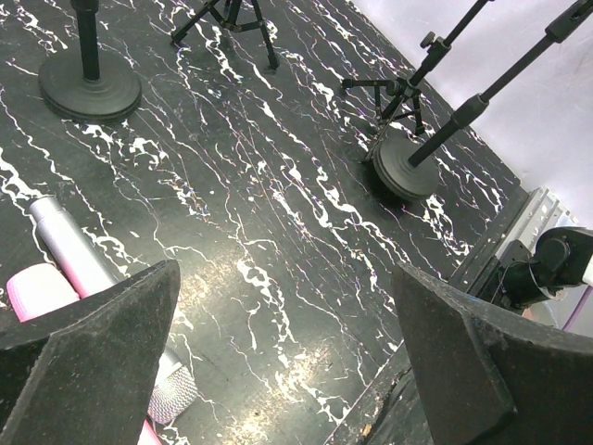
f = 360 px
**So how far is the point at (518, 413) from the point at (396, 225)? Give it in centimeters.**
47.3 centimeters

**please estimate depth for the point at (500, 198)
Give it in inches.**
25.9 inches

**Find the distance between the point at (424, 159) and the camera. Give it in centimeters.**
52.8 centimeters

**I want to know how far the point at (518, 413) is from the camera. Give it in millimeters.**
71 millimeters

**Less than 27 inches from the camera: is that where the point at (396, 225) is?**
yes

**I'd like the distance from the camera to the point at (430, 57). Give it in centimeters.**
48.6 centimeters

